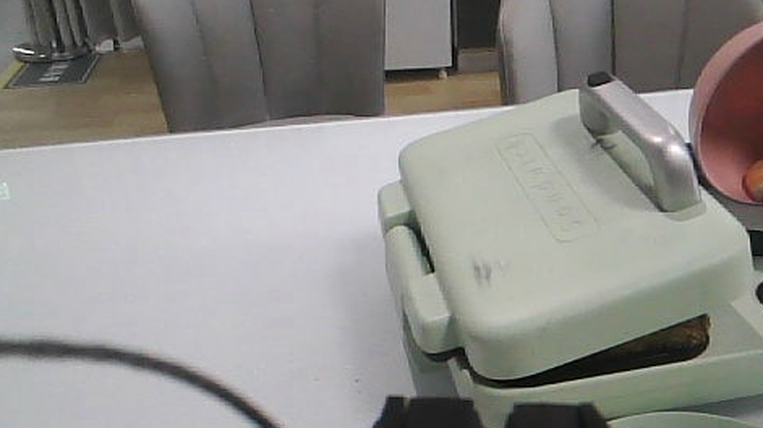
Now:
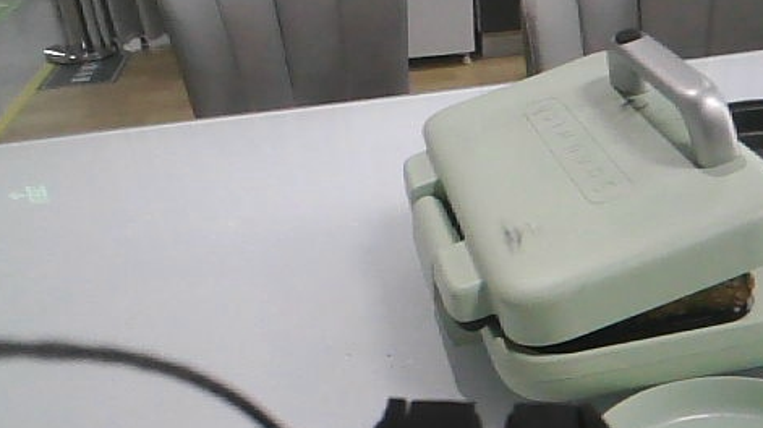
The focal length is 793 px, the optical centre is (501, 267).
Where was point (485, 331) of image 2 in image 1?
[452, 362]
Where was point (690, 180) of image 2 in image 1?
[653, 223]
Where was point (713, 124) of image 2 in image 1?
[676, 171]
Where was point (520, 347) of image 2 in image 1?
[485, 380]
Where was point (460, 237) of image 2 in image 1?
[431, 269]
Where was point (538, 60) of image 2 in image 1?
[513, 83]
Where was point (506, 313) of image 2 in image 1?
[472, 347]
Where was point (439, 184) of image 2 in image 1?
[412, 214]
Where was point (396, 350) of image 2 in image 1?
[364, 376]
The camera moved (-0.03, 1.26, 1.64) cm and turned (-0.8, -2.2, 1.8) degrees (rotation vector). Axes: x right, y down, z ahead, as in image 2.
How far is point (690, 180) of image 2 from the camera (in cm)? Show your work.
Same point in image 1: (653, 223)
Lens distortion: small
Corrected for the turn = (653, 223) rotated by (0.8, 2.2, -1.8) degrees = (683, 206)
Shift in y = 206 − 180 = 26 px
Pixels from centre = 206 − 267 = -61 px
Depth = (focal length × move down − pixels from centre × move ahead) / shift = (793 × 1.26 − (-61) × 1.64) / 26 = (999.18 − (-100.04)) / 26 = 1099.22 / 26 = 42.3 cm
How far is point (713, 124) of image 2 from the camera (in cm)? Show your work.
Same point in image 1: (676, 171)
Lens distortion: small
Corrected for the turn = (676, 171) rotated by (0.8, 2.2, -1.8) degrees = (705, 153)
Shift in y = 153 − 124 = 29 px
Pixels from centre = 153 − 267 = -114 px
Depth = (focal length × move down − pixels from centre × move ahead) / shift = (793 × 1.26 − (-114) × 1.64) / 29 = (999.18 − (-186.96)) / 29 = 1186.14 / 29 = 40.9 cm
